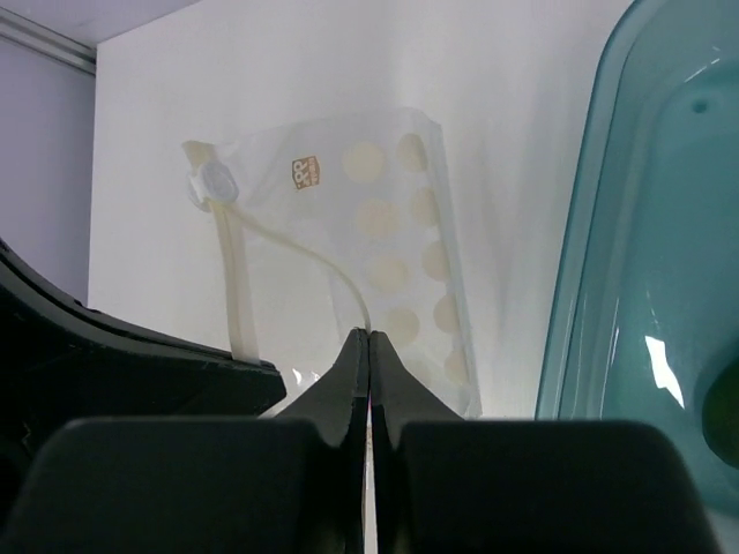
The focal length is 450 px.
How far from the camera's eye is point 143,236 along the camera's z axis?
1.930 ft

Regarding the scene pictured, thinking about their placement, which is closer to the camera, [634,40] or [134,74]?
[634,40]

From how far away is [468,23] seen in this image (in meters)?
0.39

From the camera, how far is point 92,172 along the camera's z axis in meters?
0.65

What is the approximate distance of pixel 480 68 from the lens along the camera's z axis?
14.98 inches

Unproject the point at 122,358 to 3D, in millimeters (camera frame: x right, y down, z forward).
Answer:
(-79, 24, 140)

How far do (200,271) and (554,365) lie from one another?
416 millimetres

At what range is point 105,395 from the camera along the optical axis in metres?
0.14

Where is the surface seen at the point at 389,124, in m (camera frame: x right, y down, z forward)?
(0.014, -0.147, 0.421)

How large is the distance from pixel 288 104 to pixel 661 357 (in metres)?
0.41

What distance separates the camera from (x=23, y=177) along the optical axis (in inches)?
24.41

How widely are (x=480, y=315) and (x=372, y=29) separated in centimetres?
29.1

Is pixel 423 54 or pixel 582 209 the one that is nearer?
pixel 582 209

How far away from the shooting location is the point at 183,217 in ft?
1.82

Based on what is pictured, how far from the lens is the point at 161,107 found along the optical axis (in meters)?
0.58

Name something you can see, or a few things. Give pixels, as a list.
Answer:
- white slider (214, 181)

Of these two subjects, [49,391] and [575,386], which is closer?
[49,391]

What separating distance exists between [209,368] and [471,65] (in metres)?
0.34
